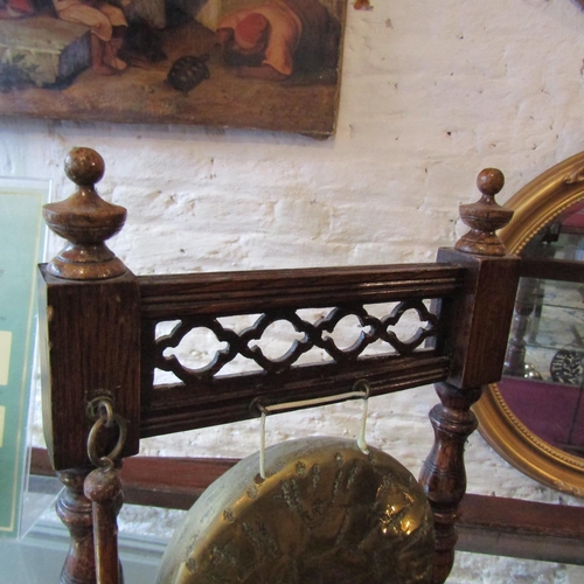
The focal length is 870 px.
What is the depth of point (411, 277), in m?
0.627
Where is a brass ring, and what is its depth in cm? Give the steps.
Location: (118, 444)
Edge pixels: (96, 465), (118, 414)
Size in pixels = √((118 − 96)² + (465 − 414)²) = 56 px
True size ≈ 3.4 cm
Depth = focal length × true size ÷ size in pixels = 870 × 3.4 ÷ 56 = 52.8 cm
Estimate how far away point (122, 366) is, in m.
0.540
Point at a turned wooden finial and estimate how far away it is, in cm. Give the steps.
Location: (85, 223)
Edge pixels: (83, 148), (87, 279)
Size in pixels = √((87 − 83)² + (279 − 148)²) = 131 px
True size ≈ 7.6 cm
Depth = focal length × true size ÷ size in pixels = 870 × 7.6 ÷ 131 = 50.5 cm
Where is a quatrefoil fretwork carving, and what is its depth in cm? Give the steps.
Location: (300, 340)
Edge pixels: (158, 354), (436, 324)
Size in pixels = √((436 − 158)² + (354 − 324)²) = 280 px
True size ≈ 19.8 cm
Depth = focal length × true size ÷ size in pixels = 870 × 19.8 ÷ 280 = 61.5 cm
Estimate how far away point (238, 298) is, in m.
0.567
